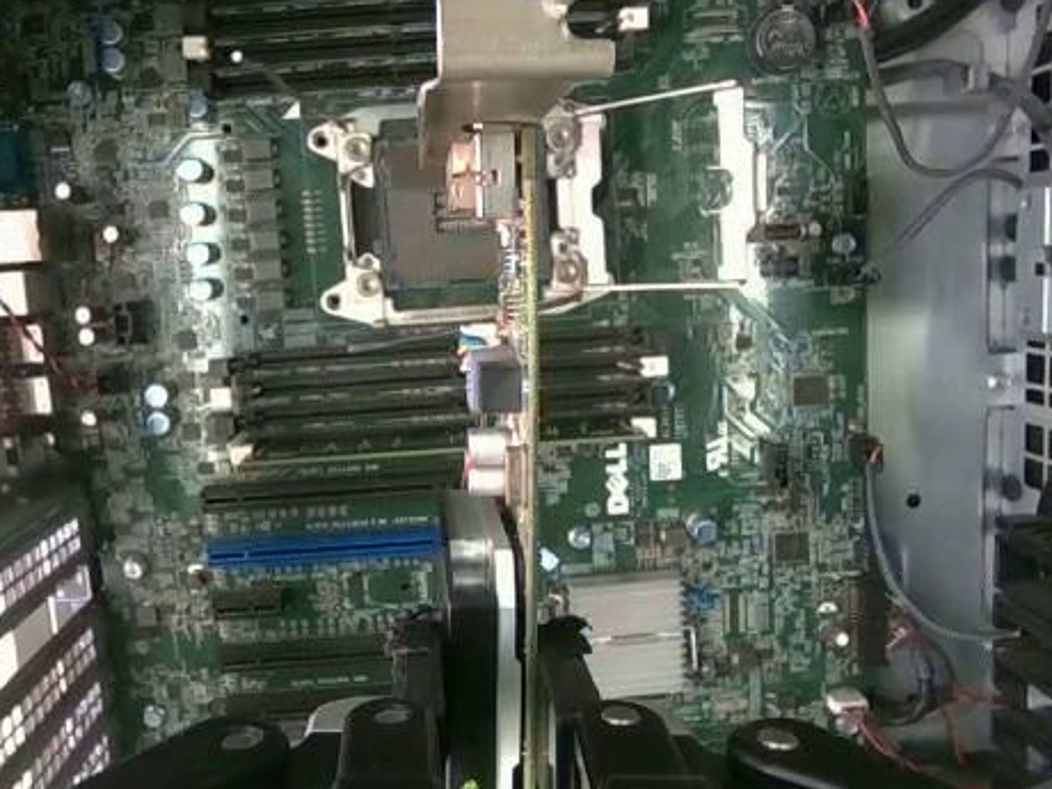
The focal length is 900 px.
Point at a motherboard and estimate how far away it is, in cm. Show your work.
Location: (275, 300)
Edges: (2, 355), (863, 329)
Size in the image = √((863 − 2)² + (355 − 329)²) = 861 px
Actual size ≈ 30.2 cm
Depth = focal length × actual size / size in the image = 900 × 30.2 / 861 = 31.6 cm
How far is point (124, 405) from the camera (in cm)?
32.4
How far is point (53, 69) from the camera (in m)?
0.309
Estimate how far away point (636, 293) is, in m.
0.319
